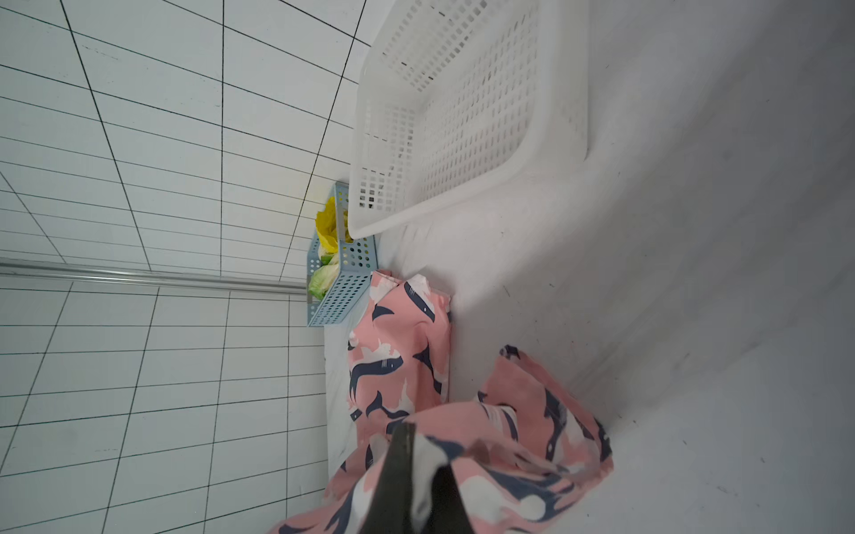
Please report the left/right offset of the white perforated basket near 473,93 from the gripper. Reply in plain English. Looks like 6.9 cm right.
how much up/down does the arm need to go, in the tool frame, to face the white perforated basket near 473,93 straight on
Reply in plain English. 10.3 cm up in the wrist view.
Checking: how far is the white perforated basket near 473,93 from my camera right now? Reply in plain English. 40.5 cm, roughly.
